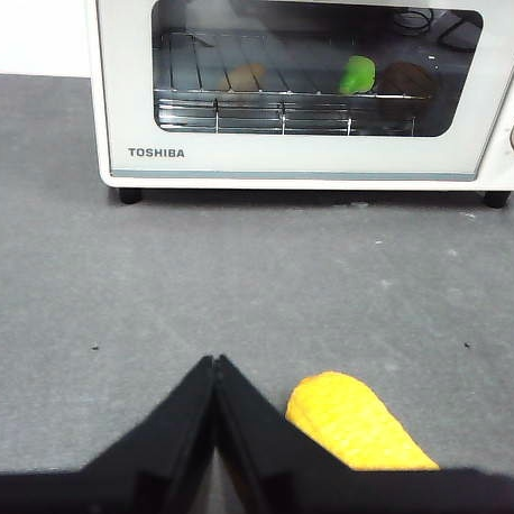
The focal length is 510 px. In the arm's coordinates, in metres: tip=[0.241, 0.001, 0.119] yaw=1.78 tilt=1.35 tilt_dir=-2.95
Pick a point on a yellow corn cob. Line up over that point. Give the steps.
Yellow corn cob: pixel (352, 421)
Where the gripper would land: below the image
Error right in the image ≈ 0.061 m
Error up in the image ≈ 0.055 m
Image right, in the arm's axes = (cos(yaw), sin(yaw)) = (cos(1.78), sin(1.78)) = (-0.208, 0.978)
Image up, in the arm's axes = (-sin(yaw), cos(yaw)) = (-0.978, -0.208)
Move = error right × image right + error up × image up = 0.061 × (-0.208, 0.978) + 0.055 × (-0.978, -0.208) = (-0.066, 0.048) m
New position = tip + move = (0.241, 0.001) + (-0.066, 0.048) = (0.175, 0.049) m
Length of the move = √((-0.066)² + 0.048²) = 0.082 m
Lined up before the move (within 0.02 m)? 0.082 ≥ 0.02, so no
